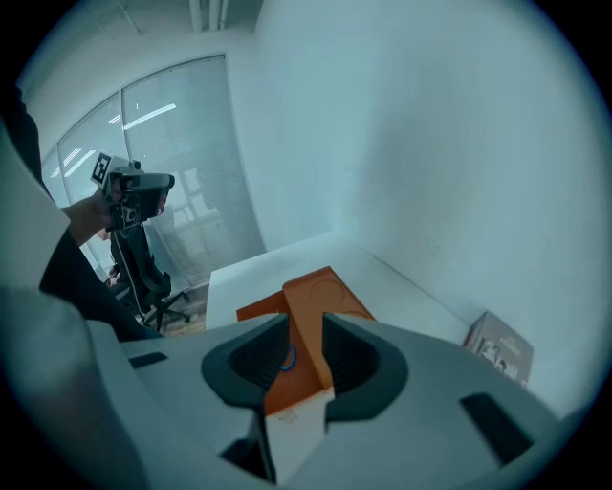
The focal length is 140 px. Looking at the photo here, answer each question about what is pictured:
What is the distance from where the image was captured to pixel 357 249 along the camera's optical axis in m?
0.555

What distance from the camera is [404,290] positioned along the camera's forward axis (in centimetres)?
35.9

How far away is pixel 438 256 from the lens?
0.274 meters

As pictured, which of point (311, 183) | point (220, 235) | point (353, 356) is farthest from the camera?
point (220, 235)

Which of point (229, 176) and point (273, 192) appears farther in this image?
point (273, 192)

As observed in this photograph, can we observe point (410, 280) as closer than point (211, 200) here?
Yes

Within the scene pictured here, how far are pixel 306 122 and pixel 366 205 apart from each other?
0.485 m

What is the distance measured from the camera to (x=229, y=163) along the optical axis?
1087 mm

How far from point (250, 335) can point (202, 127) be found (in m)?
1.538

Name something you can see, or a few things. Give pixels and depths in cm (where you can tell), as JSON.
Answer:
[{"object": "blue handle", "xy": [288, 359]}, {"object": "container", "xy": [320, 296], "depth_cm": 32.1}]

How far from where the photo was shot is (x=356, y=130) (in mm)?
356

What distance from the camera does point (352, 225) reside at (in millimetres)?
564

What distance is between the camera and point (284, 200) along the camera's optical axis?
4.081ft

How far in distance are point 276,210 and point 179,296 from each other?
145.7cm

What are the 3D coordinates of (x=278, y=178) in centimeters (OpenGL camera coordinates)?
(-24.2, 57.4, -119.1)

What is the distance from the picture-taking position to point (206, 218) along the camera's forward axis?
1217mm

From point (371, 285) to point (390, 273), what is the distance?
87 millimetres

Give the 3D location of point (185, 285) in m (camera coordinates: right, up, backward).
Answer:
(-1.435, -0.499, -1.392)
